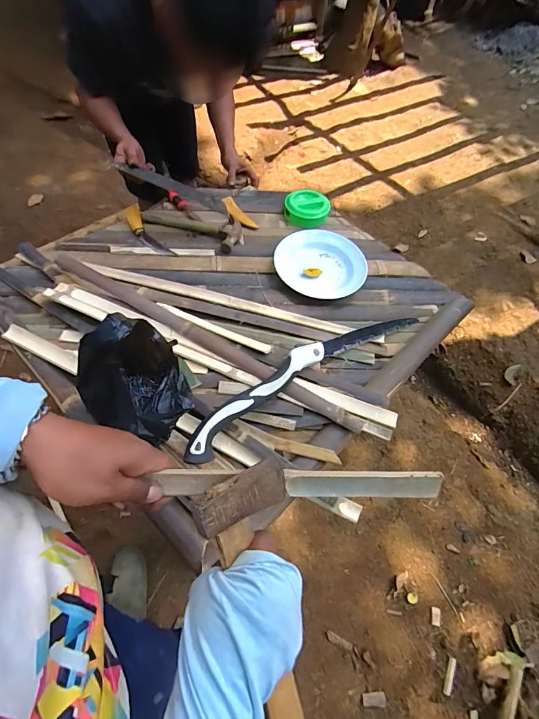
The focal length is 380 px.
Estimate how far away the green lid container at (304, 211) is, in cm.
103.2
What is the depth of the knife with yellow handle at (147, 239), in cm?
93.2
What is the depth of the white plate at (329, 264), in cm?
92.1
